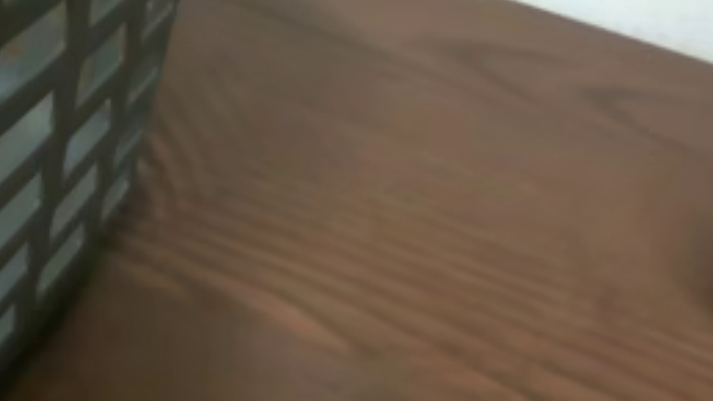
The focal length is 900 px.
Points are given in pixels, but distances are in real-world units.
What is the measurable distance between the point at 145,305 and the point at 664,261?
0.232m

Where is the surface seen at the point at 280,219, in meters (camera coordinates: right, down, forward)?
(-0.031, 0.007, 0.377)

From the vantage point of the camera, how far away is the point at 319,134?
0.430m

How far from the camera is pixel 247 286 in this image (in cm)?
34.5

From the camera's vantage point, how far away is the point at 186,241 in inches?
14.05

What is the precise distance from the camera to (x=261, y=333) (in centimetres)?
32.8

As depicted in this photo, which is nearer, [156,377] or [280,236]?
[156,377]

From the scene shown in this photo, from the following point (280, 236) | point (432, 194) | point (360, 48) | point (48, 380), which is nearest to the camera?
point (48, 380)

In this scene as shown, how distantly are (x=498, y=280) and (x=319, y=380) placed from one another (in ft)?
0.323

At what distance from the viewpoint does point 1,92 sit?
0.616 ft

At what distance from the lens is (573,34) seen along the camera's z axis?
57.8 centimetres

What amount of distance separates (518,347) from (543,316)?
0.022 meters

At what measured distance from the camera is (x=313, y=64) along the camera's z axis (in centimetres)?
47.9

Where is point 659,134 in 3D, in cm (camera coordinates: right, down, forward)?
(17.2, -3.8, 50.1)

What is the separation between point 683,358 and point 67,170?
0.254 metres

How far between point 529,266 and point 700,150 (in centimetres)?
17.1

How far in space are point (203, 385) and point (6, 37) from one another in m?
0.168

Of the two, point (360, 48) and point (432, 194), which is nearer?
point (432, 194)

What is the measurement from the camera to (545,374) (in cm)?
34.1

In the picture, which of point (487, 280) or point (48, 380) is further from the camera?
point (487, 280)

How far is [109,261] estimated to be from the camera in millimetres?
339

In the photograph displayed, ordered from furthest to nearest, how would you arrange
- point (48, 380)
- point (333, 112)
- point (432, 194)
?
point (333, 112), point (432, 194), point (48, 380)

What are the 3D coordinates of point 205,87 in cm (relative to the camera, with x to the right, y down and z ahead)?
(-7.4, -5.6, 44.2)
